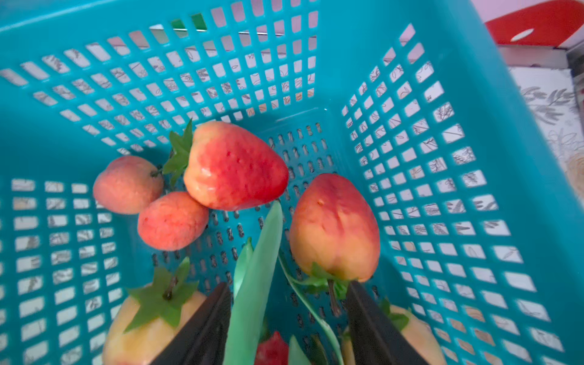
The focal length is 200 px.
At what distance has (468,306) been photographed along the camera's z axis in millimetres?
110

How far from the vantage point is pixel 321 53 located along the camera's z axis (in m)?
0.142

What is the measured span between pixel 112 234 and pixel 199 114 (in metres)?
0.108

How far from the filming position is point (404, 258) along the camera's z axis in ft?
0.481

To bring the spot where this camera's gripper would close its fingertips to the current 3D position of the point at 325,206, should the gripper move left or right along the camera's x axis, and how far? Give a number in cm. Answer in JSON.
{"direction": "right", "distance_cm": 2.5}

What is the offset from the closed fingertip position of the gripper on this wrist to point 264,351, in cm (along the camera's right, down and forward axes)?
(-1.4, 5.2, 3.4)

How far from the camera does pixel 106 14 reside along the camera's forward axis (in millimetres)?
95

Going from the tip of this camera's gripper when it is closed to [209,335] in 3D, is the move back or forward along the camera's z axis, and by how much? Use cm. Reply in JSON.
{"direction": "back", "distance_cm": 2.3}

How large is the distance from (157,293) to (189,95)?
123mm

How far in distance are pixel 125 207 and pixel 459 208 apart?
0.207m

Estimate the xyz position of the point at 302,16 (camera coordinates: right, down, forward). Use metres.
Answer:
(0.008, -0.088, 0.119)

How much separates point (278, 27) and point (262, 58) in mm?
20

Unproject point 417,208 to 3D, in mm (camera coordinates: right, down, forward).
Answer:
(79, 17, 125)

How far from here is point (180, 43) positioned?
11.3cm

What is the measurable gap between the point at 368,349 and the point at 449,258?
0.075 meters

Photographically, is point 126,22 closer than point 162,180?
Yes

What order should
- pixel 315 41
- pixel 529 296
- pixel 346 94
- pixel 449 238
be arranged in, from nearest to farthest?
pixel 529 296 < pixel 449 238 < pixel 315 41 < pixel 346 94

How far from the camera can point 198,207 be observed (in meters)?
0.146

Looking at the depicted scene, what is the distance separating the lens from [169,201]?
0.453 ft

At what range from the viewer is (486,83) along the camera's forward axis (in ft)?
0.264

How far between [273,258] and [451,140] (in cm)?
10.9

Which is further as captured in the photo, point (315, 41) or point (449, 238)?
point (315, 41)

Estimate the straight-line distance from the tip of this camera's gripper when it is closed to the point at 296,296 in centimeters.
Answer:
7.7

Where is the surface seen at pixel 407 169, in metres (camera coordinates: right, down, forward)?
(0.073, -0.005, 0.125)

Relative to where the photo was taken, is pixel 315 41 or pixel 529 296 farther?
pixel 315 41

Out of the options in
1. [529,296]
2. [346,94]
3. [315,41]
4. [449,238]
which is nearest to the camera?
[529,296]

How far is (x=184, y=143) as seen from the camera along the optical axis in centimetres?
14.2
